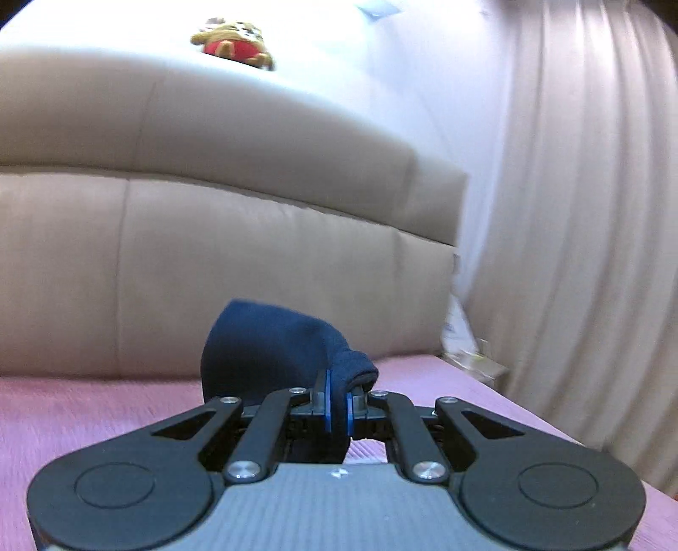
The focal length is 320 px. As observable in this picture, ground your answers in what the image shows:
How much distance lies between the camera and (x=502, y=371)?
1.207 meters

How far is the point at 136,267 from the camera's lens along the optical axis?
427mm

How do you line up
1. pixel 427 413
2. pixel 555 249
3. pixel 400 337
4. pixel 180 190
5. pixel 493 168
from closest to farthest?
pixel 427 413
pixel 180 190
pixel 400 337
pixel 555 249
pixel 493 168

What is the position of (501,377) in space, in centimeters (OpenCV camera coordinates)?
(73.8, 34.5, 128.1)

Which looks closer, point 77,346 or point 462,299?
point 77,346

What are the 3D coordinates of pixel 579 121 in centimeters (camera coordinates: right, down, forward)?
(103.3, -77.3, 89.8)

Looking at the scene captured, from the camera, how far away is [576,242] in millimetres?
1001

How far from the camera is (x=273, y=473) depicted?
60 mm

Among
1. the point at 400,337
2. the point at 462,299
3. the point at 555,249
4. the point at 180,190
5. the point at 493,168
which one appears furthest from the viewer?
the point at 462,299

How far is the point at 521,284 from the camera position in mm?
1240

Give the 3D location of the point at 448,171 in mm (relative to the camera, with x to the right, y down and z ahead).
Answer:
(339, -399, 878)

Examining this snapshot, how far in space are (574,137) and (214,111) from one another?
136.1 cm

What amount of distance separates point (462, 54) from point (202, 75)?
1.196 m

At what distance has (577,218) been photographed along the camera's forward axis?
3.235ft

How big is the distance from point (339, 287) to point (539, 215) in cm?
103.3

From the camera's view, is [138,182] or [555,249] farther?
[555,249]

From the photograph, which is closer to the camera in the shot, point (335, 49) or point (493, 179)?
point (335, 49)

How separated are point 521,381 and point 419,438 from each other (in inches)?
56.06

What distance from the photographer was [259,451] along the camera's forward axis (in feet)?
0.217

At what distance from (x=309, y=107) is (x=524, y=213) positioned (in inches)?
43.19

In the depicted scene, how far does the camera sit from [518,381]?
1.229 m

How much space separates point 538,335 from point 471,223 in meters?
0.612

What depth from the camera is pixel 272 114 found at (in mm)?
520
